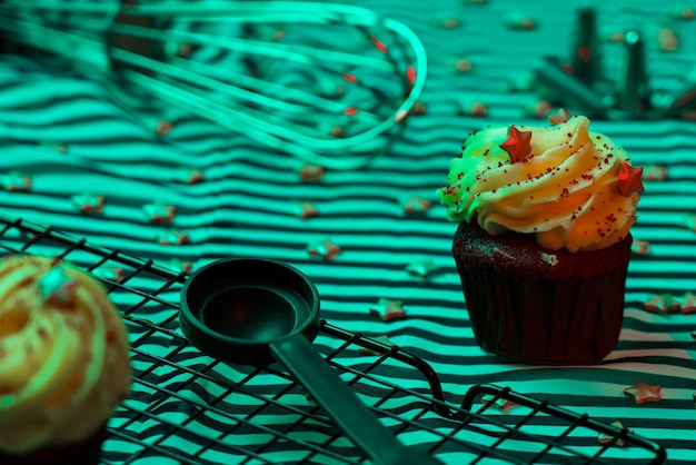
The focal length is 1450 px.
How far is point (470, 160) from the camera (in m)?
0.493
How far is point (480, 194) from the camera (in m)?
0.481
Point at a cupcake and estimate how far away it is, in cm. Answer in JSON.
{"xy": [544, 238], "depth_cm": 47.9}
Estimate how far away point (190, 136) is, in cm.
62.9
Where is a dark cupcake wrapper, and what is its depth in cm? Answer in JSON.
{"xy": [546, 315], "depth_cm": 49.2}
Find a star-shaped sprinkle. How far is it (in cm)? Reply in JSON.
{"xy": [58, 287], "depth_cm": 38.8}
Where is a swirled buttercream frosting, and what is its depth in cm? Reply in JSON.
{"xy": [546, 185], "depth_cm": 47.4}
